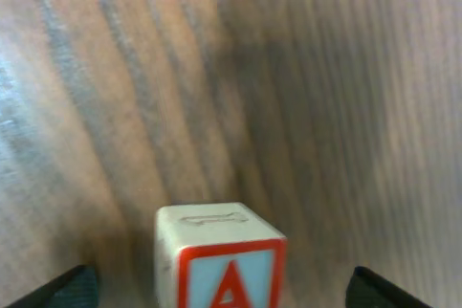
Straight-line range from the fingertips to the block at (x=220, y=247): 2.5 cm.
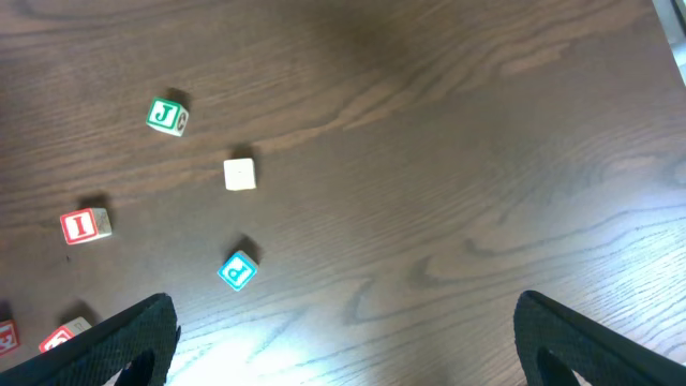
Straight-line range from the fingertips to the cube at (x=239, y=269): 29.8 cm.
